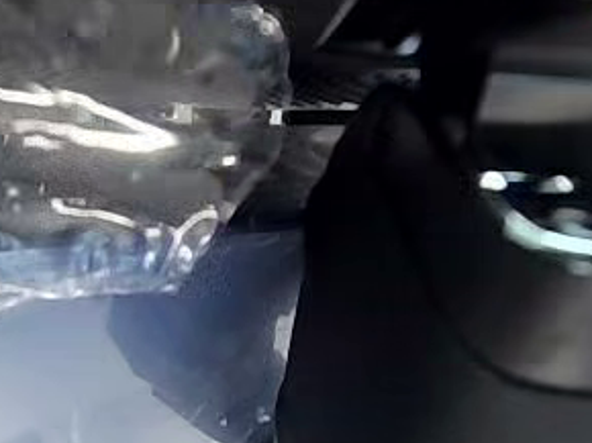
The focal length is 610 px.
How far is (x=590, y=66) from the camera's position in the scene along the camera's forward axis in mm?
44

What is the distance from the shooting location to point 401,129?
0.047 meters

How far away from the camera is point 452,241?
4.2cm

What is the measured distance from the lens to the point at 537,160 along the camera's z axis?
0.150 ft

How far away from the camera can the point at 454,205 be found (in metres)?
0.042

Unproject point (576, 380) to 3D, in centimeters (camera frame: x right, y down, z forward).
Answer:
(1.7, 1.0, 4.2)

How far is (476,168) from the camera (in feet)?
0.137

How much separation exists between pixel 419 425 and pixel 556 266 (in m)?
0.016

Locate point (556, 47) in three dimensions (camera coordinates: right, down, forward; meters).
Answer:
(0.016, -0.011, 0.043)

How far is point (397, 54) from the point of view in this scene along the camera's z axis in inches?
2.31

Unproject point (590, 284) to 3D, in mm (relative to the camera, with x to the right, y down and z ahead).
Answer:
(17, 4, 38)

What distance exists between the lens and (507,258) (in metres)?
0.040

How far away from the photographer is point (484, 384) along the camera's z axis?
0.043 m
